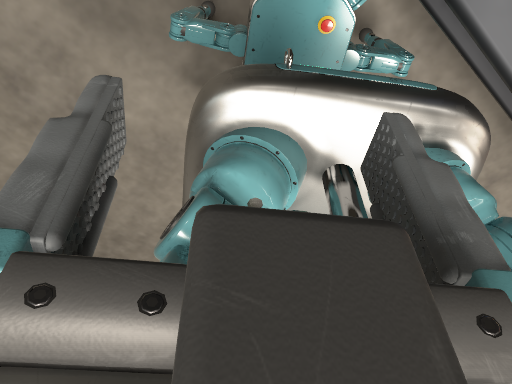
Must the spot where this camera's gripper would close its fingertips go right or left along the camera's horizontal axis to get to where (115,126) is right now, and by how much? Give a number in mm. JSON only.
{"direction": "left", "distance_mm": 46}

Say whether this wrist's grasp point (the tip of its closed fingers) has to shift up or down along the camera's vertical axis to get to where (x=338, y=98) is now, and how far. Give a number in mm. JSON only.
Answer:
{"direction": "up", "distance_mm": 107}

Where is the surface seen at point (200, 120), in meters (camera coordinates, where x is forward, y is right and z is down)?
(0.596, -0.081, -0.105)

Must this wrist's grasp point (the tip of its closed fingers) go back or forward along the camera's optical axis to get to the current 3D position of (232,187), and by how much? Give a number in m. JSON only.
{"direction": "forward", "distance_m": 0.373}

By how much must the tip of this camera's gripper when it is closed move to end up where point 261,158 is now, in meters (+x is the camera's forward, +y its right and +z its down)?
(0.399, 0.009, -0.021)

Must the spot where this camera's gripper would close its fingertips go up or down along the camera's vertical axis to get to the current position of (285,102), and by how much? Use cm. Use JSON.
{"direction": "up", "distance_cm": 10.1}

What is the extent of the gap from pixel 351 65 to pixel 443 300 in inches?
46.84

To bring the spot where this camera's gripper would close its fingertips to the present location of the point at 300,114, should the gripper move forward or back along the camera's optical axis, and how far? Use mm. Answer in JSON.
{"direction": "forward", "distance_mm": 426}

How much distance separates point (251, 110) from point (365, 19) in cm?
95.5

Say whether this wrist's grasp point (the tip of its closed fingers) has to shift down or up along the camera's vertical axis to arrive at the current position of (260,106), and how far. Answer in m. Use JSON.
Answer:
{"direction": "up", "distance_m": 0.095}

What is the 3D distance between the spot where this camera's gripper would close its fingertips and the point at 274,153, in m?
0.420

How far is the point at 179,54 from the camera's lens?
1400mm

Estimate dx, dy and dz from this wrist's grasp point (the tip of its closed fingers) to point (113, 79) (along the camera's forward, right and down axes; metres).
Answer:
(-0.017, -0.047, -0.013)

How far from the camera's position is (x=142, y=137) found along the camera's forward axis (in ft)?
5.338

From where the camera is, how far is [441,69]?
57.39 inches

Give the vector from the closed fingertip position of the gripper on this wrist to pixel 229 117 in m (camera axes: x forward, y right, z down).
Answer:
(0.425, -0.036, -0.081)

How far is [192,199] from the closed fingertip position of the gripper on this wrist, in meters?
0.346

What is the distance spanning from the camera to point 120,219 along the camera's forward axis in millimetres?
1940

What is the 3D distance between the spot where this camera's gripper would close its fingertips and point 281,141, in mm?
432

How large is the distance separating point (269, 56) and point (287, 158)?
0.652 meters
